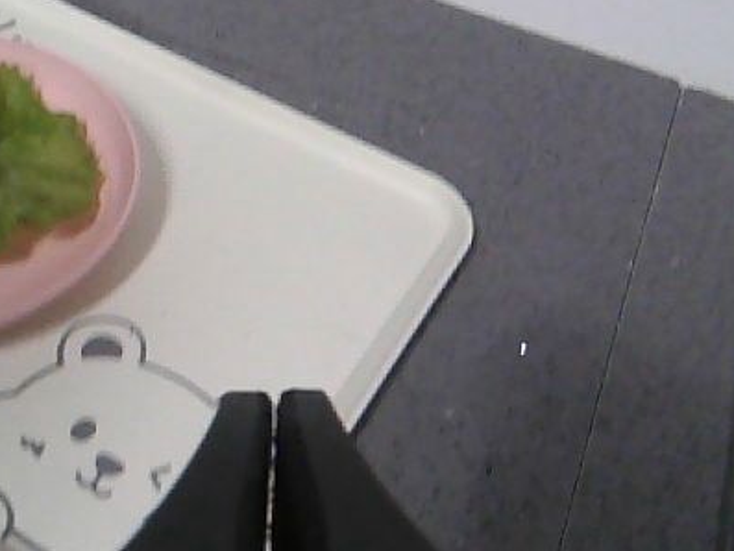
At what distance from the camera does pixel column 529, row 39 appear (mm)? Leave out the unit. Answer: 575
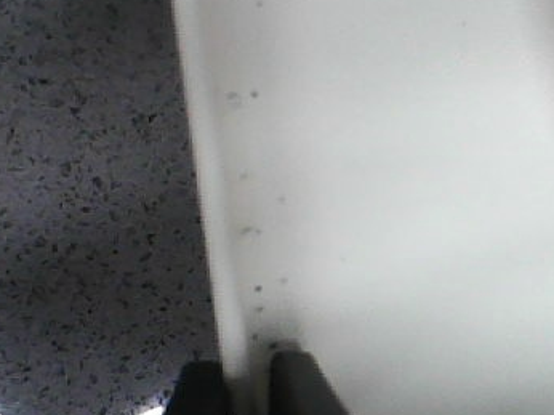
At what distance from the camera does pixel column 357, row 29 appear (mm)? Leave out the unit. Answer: 122
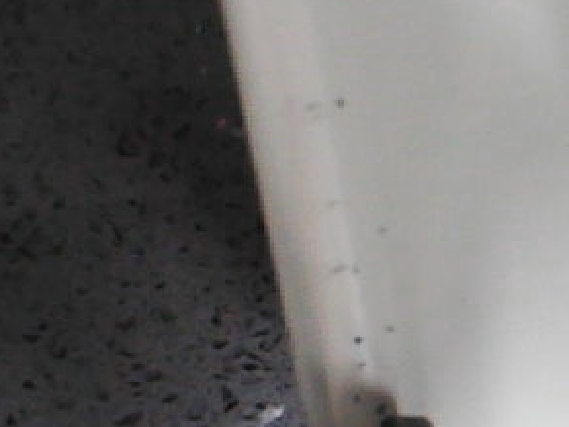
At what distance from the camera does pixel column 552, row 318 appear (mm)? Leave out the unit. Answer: 155
